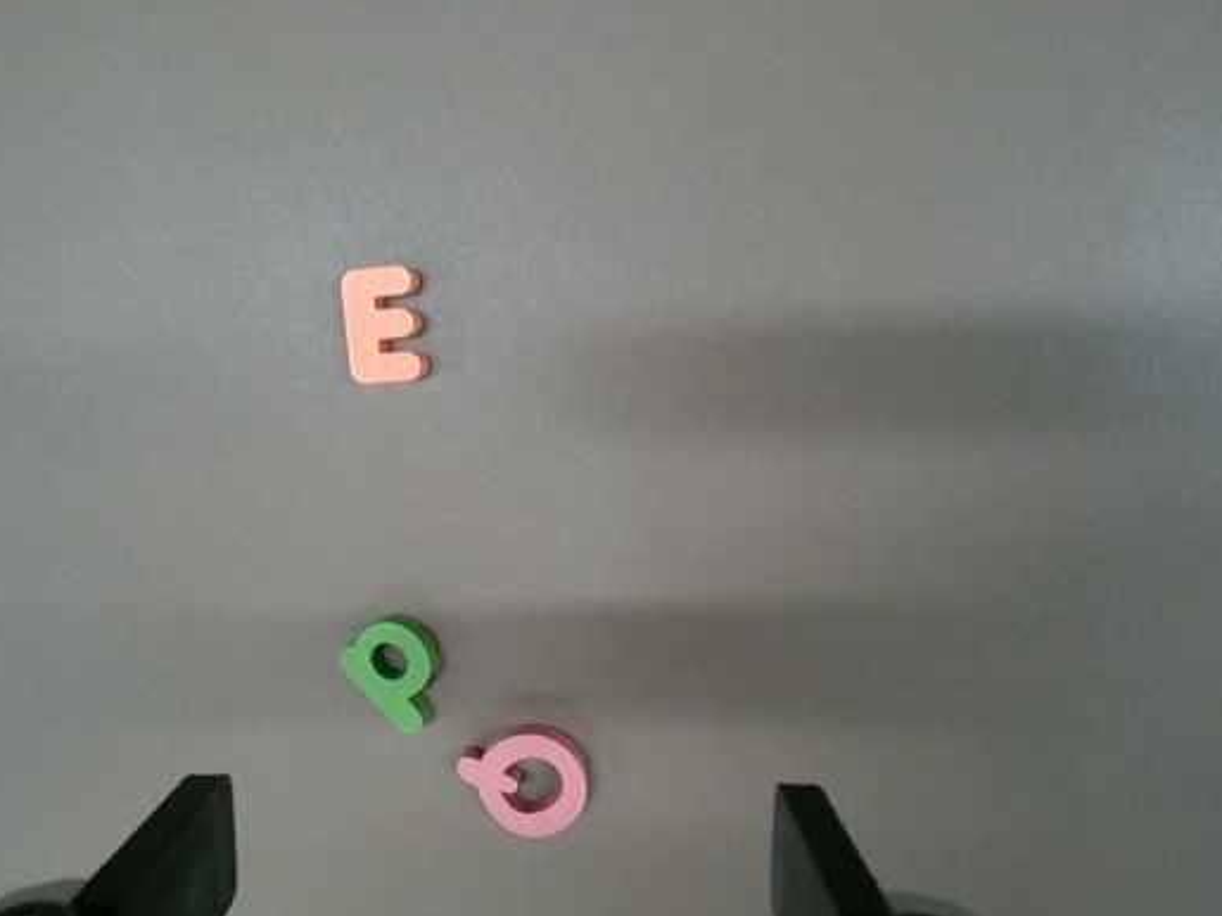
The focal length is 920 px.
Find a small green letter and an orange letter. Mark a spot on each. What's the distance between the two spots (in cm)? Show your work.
Small green letter: pixel (395, 689), depth ≈ 27.0 cm
Orange letter: pixel (373, 326), depth ≈ 25.4 cm
Difference in the image plane ≈ 10.4 cm
Depth difference = 27.0 − 25.4 = 1.6 cm
Distance = √(difference in the image plane² + depth difference²) = √(10.4² + 1.6²) = 10.5 cm
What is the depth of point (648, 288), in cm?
25.0
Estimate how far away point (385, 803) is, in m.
0.285
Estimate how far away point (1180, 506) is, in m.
0.245
